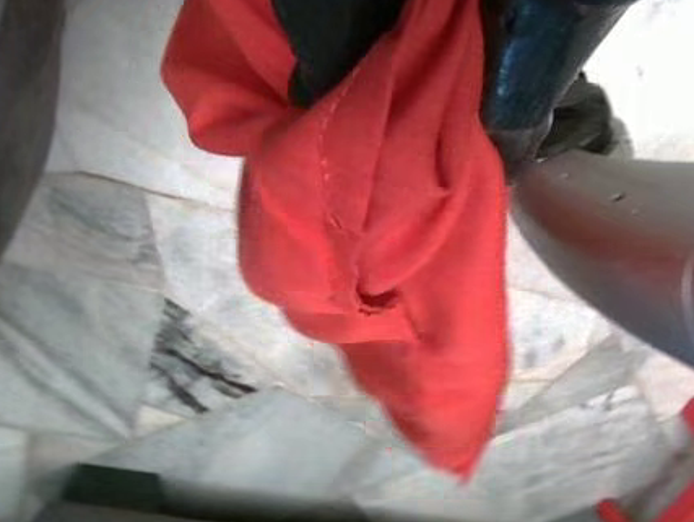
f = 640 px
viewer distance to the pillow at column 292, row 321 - no pillow in view
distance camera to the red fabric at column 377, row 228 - 6.8 cm
